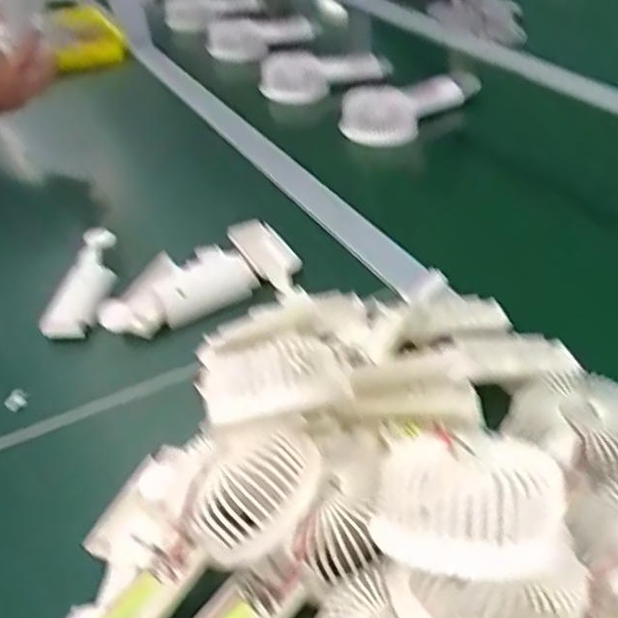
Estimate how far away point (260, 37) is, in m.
1.15
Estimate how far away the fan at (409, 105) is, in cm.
87.5
